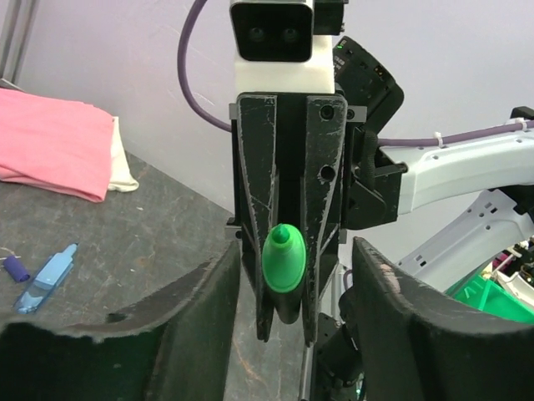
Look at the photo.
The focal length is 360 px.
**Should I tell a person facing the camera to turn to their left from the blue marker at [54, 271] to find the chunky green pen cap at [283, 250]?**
yes

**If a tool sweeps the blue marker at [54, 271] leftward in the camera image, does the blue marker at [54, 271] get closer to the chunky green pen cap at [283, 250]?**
no

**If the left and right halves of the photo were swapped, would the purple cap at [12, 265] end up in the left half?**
no

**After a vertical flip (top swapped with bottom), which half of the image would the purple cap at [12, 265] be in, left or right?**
left

